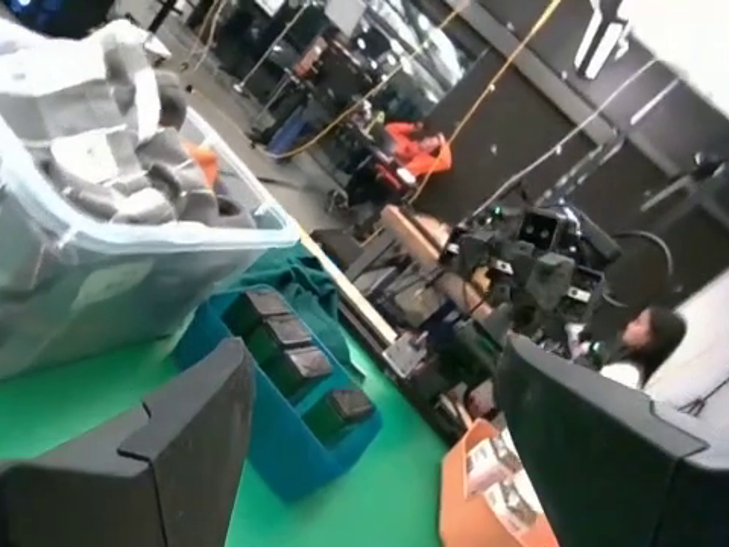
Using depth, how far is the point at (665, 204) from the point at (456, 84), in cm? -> 170.1 cm
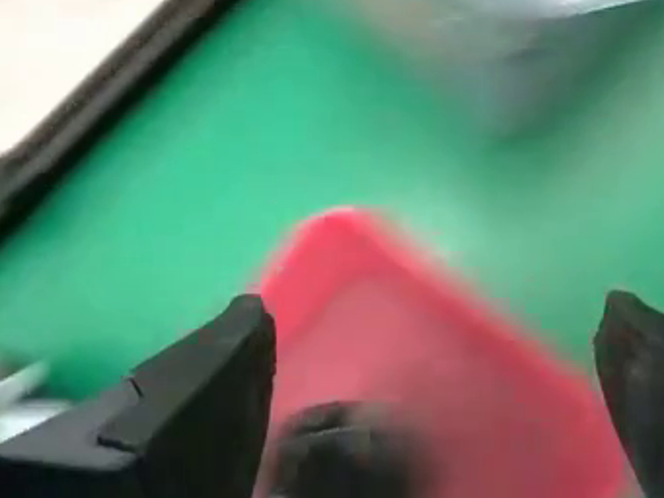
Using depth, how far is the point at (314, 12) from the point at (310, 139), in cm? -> 6.3 cm
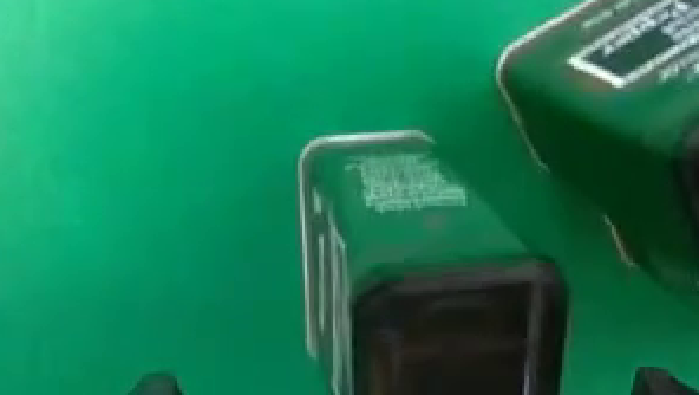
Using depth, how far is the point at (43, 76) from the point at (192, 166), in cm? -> 3.7 cm
